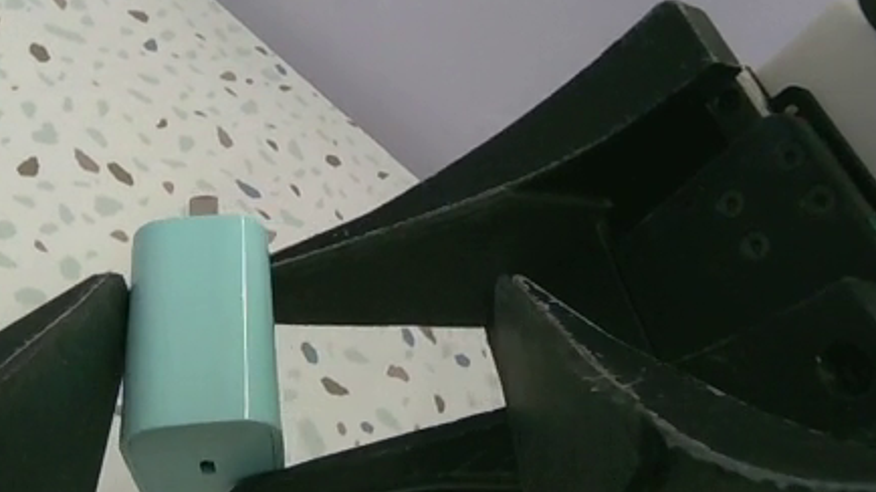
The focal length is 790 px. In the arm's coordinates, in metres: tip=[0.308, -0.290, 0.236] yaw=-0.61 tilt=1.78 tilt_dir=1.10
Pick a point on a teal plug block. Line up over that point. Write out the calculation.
Teal plug block: pixel (200, 416)
Going straight down, the gripper lands: below the image
Gap right in the image ≈ -0.013 m
Gap up in the image ≈ -0.027 m, after correcting for the viewing angle (in raw pixels, the point is above the landing spot)
Image right, in the arm's axes = (cos(yaw), sin(yaw)) = (cos(-0.61), sin(-0.61)) = (0.820, -0.573)
Image up, in the arm's axes = (-sin(yaw), cos(yaw)) = (0.573, 0.820)
Move = gap right × image right + gap up × image up = -0.013 × (0.820, -0.573) + (-0.027) × (0.573, 0.820) = (-0.026, -0.015) m
Goal = tip + move = (0.308, -0.290) + (-0.026, -0.015) = (0.282, -0.305) m
Distance to move = √((-0.026)² + (-0.015)²) = 0.030 m
Already lined up (within 0.02 m)? 0.030 ≥ 0.02, so no
